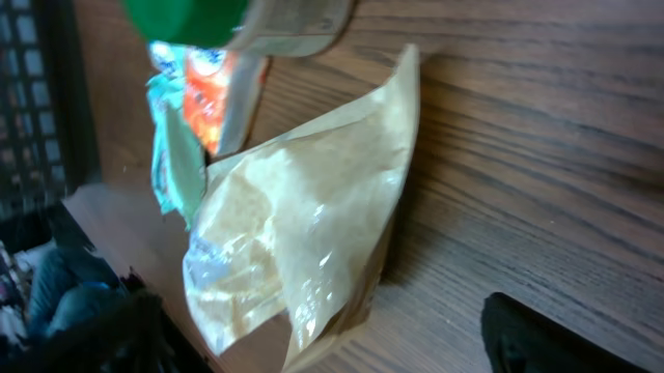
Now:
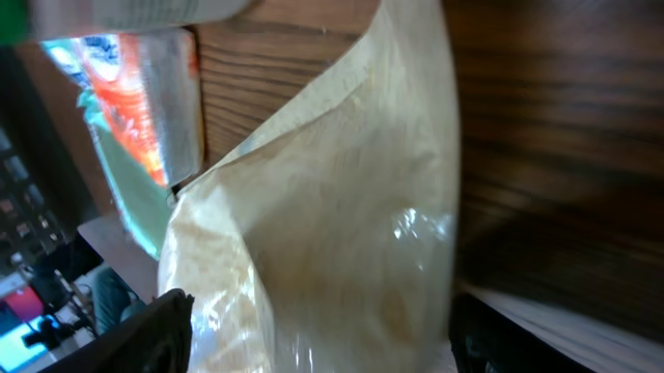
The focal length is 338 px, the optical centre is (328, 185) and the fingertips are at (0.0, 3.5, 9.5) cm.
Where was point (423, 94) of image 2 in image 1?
[405, 121]
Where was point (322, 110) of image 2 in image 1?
[348, 121]
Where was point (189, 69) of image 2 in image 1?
[258, 80]
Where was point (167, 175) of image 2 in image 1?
[219, 147]
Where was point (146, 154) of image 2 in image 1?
[210, 129]
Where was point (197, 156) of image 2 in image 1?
[241, 140]
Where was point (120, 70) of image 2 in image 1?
[219, 70]
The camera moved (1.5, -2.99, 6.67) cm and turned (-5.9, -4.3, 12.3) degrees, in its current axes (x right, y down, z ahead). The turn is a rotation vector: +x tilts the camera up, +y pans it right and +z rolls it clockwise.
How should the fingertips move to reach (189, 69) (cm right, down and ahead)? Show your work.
Same point in image 1: (258, 80)
Lens distortion: small
With the camera's turn undone = (258, 80) rotated by (5.9, 4.3, -12.3) degrees = (257, 58)
Parallax in x = 257 - 189 = 68 px
Pixels from centre = 257 - 328 = -71 px
Depth = (focal length * move right - pixels from centre * move ahead) / parallax = (338 * 1.5 - (-71) * 6.67) / 68 = (507 - (-473.57)) / 68 = 980.57 / 68 = 14.4 cm
Right of the camera = (x - centre x) * depth / focal length = (189 - 328) * 14.4 / 338 = -5.9 cm
Down from the camera = (y - centre y) * depth / focal length = (69 - 185) * 14.4 / 338 = -4.9 cm
From the fingertips = (right, down, depth) - fingertips = (-5.9, -4.9, 14.4) - (0.0, 3.5, 9.5) = (-5.9, -8.4, 4.9) cm
Between the fingers? no
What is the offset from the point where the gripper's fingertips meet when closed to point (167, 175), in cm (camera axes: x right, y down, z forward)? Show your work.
Same point in image 1: (219, 147)
Lens distortion: small
With the camera's turn undone = (219, 147) rotated by (5.9, 4.3, -12.3) degrees = (236, 134)
Parallax in x = 236 - 167 = 69 px
Pixels from centre = 236 - 328 = -92 px
Depth = (focal length * move right - pixels from centre * move ahead) / parallax = (338 * 1.5 - (-92) * 6.67) / 69 = (507 - (-613.64)) / 69 = 1120.64 / 69 = 16.2 cm
Right of the camera = (x - centre x) * depth / focal length = (167 - 328) * 16.2 / 338 = -7.7 cm
Down from the camera = (y - centre y) * depth / focal length = (175 - 185) * 16.2 / 338 = -0.5 cm
From the fingertips = (right, down, depth) - fingertips = (-7.7, -0.5, 16.2) - (0.0, 3.5, 9.5) = (-7.7, -4.0, 6.7) cm
Between the fingers? no
